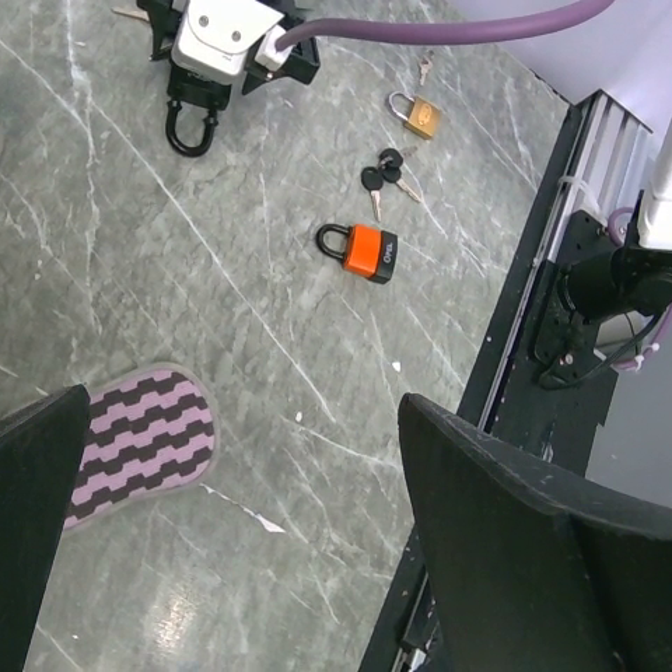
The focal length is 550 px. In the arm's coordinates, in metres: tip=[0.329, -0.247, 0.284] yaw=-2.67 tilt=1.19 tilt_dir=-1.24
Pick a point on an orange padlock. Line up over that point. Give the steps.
Orange padlock: pixel (370, 255)
Going straight down, the gripper lands at: (138, 459)
Gap right in the picture ~ 0.184 m
Gap up in the picture ~ 0.181 m
Picture right, in the arm's axes = (cos(yaw), sin(yaw)) = (cos(-2.67), sin(-2.67)) = (-0.891, -0.454)
Picture up, in the arm's axes = (-sin(yaw), cos(yaw)) = (0.454, -0.891)
Move = gap right * picture right + gap up * picture up = 0.184 * (-0.891, -0.454) + 0.181 * (0.454, -0.891) = (-0.082, -0.245) m
New position = tip + move = (0.329, -0.247) + (-0.082, -0.245) = (0.247, -0.492) m
Length of the move = sqrt((-0.082)**2 + (-0.245)**2) = 0.258 m
Lined up before the move (within 0.02 m)? 0.258 >= 0.02, so no
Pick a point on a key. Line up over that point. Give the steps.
Key: pixel (370, 175)
Going straight down, the gripper lands at: (138, 459)
Gap right in the picture ~ 0.197 m
Gap up in the picture ~ 0.272 m
Picture right, in the arm's axes = (cos(yaw), sin(yaw)) = (cos(-2.67), sin(-2.67)) = (-0.891, -0.454)
Picture up, in the arm's axes = (-sin(yaw), cos(yaw)) = (0.454, -0.891)
Move = gap right * picture right + gap up * picture up = 0.197 * (-0.891, -0.454) + 0.272 * (0.454, -0.891) = (-0.052, -0.332) m
New position = tip + move = (0.329, -0.247) + (-0.052, -0.332) = (0.277, -0.579) m
Length of the move = sqrt((-0.052)**2 + (-0.332)**2) = 0.336 m
Lined up before the move (within 0.02 m)? 0.336 >= 0.02, so no
